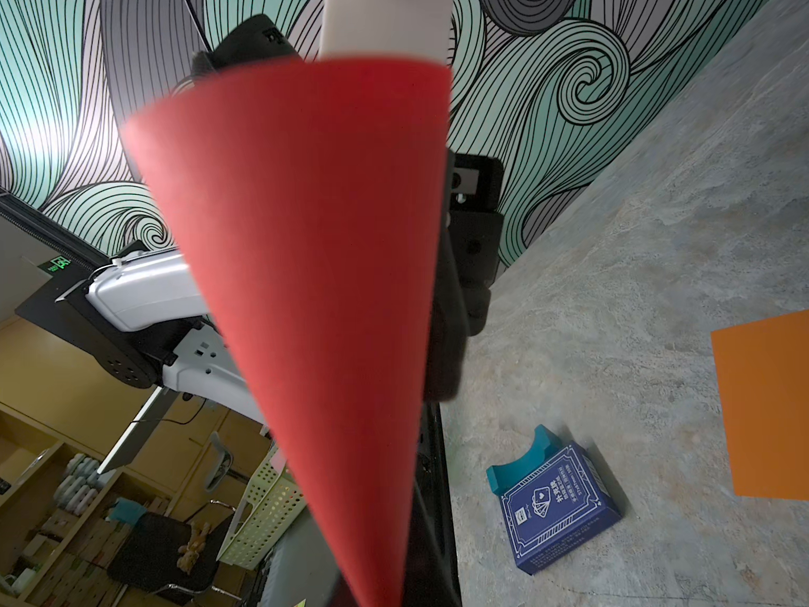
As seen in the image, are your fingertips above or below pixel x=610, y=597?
The fingertips appear above pixel x=610, y=597 in the image.
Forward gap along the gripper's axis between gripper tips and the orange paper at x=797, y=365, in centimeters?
Roughly 12.1 cm.
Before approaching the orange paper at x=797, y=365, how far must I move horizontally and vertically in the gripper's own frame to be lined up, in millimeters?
The gripper should go 262 mm right and 52 mm down.
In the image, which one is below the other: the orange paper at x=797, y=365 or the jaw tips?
In the image, the jaw tips are below the orange paper at x=797, y=365.
